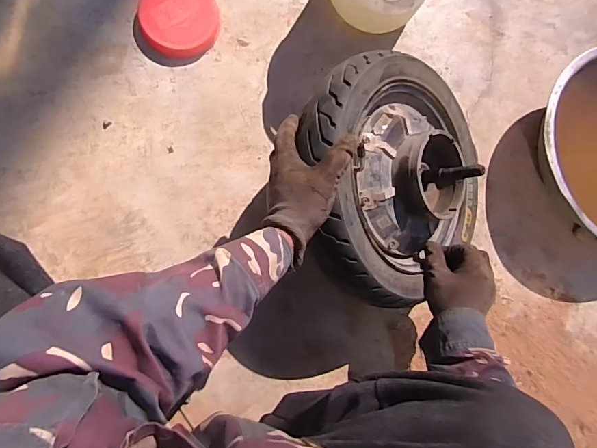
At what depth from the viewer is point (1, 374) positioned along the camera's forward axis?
279mm

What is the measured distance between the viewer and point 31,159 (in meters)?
0.643

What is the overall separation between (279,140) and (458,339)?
336mm

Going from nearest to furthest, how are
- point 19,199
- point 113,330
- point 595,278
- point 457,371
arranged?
point 113,330 < point 457,371 < point 19,199 < point 595,278

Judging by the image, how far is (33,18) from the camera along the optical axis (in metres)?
0.656

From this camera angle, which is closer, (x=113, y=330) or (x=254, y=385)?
(x=113, y=330)

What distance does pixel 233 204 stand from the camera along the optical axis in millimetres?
692

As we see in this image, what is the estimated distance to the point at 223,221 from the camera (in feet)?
2.244

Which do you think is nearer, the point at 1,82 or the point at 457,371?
the point at 457,371

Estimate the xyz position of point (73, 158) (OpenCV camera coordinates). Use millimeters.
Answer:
(-358, -105, 655)

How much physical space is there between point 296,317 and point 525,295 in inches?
16.80

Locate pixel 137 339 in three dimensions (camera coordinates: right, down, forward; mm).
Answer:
(-135, 97, 346)

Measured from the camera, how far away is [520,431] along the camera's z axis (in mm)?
294

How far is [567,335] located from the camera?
0.775m

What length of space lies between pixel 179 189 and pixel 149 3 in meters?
0.310

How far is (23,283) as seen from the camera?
35.2 centimetres

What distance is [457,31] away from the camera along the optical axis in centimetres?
81.0

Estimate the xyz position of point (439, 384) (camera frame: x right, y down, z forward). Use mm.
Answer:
(121, 138, 362)

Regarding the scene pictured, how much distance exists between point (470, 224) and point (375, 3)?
15.36 inches

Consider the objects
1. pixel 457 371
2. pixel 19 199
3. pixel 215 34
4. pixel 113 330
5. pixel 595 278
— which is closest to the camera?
pixel 113 330

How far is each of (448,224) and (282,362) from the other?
0.353 meters

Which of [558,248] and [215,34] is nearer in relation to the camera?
[215,34]

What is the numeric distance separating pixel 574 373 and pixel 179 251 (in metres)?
0.732
